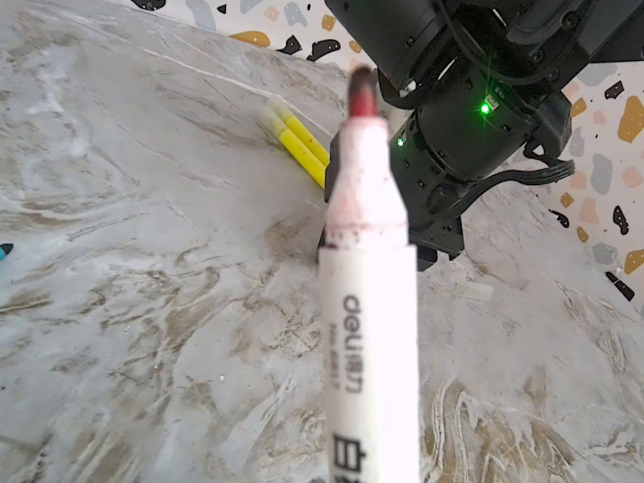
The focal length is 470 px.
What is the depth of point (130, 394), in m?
0.248
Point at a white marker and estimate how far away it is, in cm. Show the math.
Location: (386, 344)
Edges: (326, 382), (418, 380)
Size in the image = sqrt((418 - 326)**2 + (382 - 380)**2) = 92 px
Actual size ~ 1.3 cm
Distance from the camera = focal length * actual size / size in the image = 470 * 1.3 / 92 = 6.6 cm
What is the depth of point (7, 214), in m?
0.279
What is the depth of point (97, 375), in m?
0.245
